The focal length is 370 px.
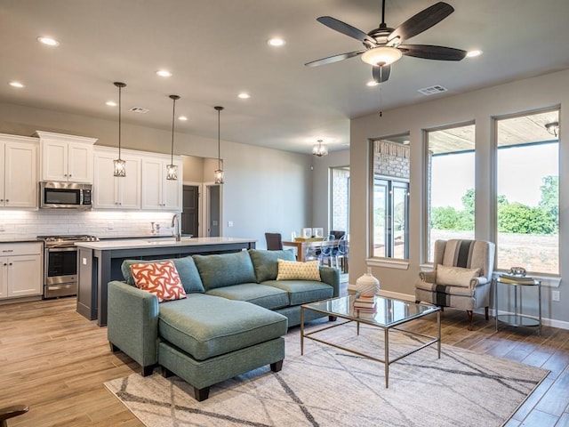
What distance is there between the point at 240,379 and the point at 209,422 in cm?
61

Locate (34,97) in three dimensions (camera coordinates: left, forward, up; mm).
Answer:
(3545, 5246, 1644)

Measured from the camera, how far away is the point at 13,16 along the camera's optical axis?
3121 mm

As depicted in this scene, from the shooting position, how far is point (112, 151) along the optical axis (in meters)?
6.29

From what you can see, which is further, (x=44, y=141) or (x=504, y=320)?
(x=44, y=141)

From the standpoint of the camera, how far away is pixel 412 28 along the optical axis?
2486 millimetres

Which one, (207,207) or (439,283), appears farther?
(207,207)

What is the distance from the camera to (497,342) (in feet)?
12.4

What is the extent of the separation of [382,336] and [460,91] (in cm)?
341

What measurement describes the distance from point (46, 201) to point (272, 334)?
4.54 metres

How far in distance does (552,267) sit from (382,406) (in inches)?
130

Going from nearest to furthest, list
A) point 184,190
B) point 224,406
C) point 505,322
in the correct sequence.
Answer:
1. point 224,406
2. point 505,322
3. point 184,190

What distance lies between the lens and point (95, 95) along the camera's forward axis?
16.9ft

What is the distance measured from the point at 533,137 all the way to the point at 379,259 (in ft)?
8.91

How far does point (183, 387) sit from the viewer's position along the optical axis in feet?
8.96

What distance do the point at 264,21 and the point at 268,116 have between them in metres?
3.08

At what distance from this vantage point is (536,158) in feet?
15.3

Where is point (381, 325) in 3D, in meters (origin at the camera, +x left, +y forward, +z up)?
(-0.73, 2.78, -0.84)

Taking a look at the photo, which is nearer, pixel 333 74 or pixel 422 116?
pixel 333 74

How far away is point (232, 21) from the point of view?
322 centimetres

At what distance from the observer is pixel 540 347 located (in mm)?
3646

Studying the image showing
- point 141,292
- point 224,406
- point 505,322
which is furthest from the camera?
point 505,322

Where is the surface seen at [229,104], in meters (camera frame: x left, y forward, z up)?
(0.83, 5.62, 1.65)
